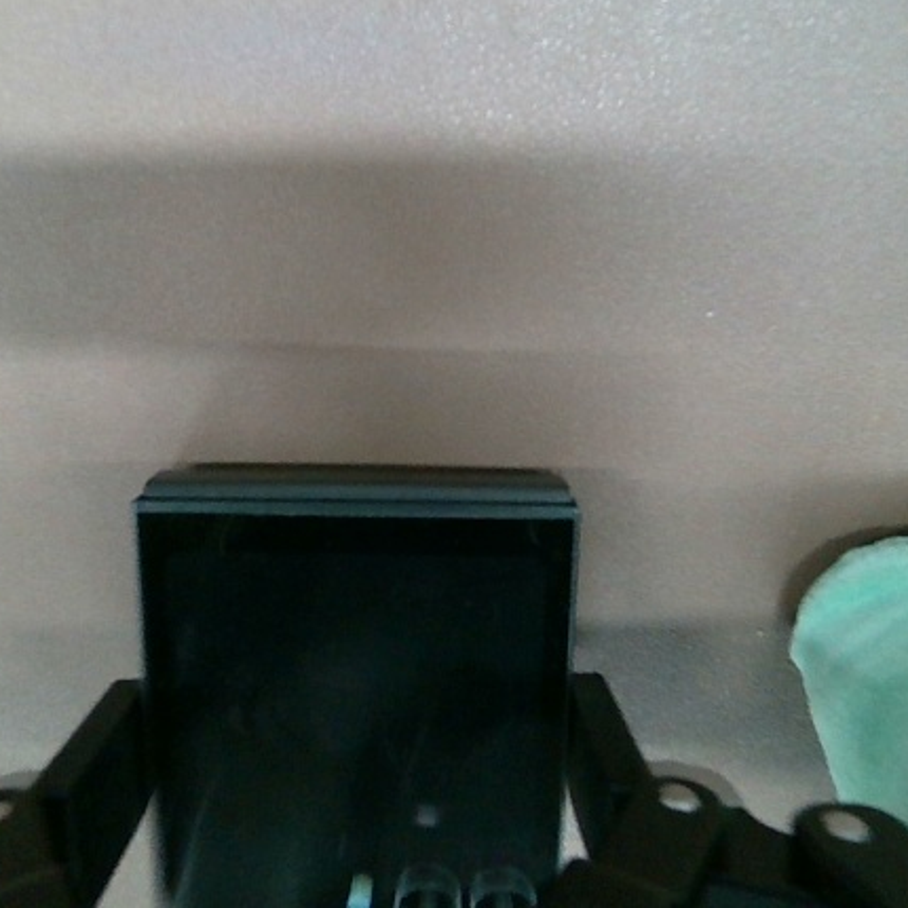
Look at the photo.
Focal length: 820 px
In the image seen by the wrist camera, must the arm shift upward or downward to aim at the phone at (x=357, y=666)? up
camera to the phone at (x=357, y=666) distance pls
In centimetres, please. 13.7
